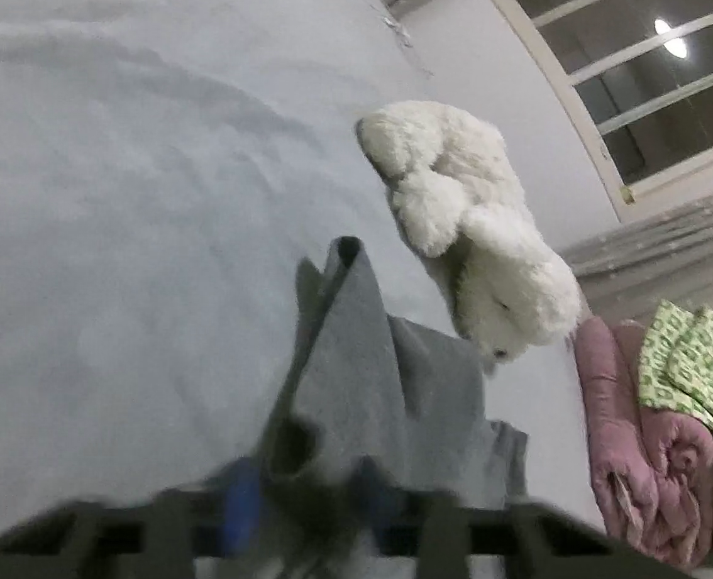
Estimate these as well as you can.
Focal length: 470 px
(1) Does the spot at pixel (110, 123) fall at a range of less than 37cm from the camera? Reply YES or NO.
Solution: YES
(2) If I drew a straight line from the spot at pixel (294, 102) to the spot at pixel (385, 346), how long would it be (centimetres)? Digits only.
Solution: 22.6
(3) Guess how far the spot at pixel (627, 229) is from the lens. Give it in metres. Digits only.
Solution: 1.987
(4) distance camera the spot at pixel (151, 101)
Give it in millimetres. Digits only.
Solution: 205
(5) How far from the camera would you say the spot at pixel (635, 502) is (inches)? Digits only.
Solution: 31.5
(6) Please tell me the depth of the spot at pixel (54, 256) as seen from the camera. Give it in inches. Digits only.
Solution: 5.0
